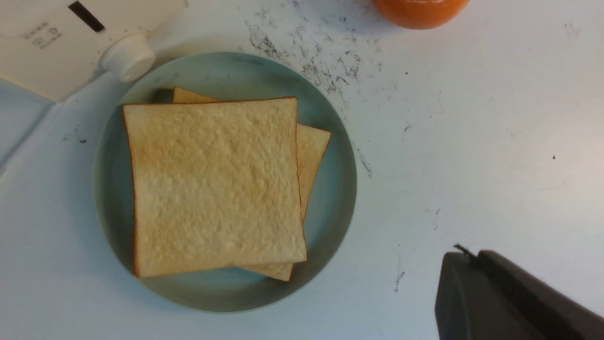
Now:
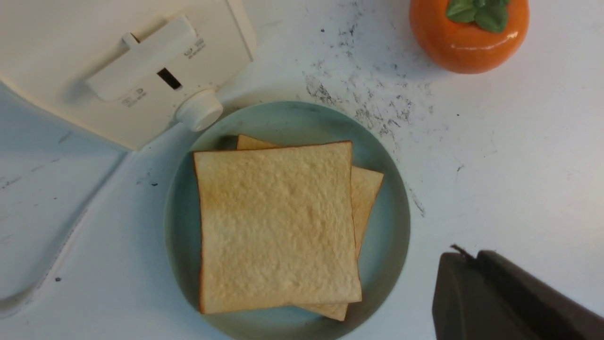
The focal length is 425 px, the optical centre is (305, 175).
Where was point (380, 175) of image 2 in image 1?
[327, 134]
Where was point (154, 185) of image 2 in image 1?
[82, 142]
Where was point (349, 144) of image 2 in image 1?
[294, 100]
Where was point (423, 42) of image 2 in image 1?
out of view
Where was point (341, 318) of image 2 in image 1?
[286, 278]
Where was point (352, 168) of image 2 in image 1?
[297, 125]
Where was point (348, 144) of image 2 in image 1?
[293, 100]
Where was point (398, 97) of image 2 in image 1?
[347, 53]
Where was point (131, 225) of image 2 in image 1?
[57, 185]
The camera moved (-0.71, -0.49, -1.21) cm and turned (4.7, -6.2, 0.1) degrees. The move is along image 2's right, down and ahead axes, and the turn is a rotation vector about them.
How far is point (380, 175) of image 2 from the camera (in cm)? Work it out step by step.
In image 1: (327, 134)
Lens distortion: small
Corrected for the turn = (327, 134) rotated by (-4.7, 6.2, -0.1) degrees = (373, 169)
Shift in x = 373 - 380 = -7 px, too small to triangulate
Depth: about 30.4 cm
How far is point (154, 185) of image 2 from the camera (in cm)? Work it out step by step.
In image 1: (82, 142)
Lens distortion: small
Corrected for the turn = (82, 142) rotated by (-4.7, 6.2, -0.1) degrees = (138, 178)
Shift in x = 138 - 154 = -16 px
Pixels from centre = 138 - 305 = -167 px
Depth = (focal length * move right - pixels from centre * move ahead) / shift = (425 * (-0.71) - (-167) * (-1.21)) / (-16) = (-301.75 - 202.07) / (-16) = -503.82 / (-16) = 31.5 cm
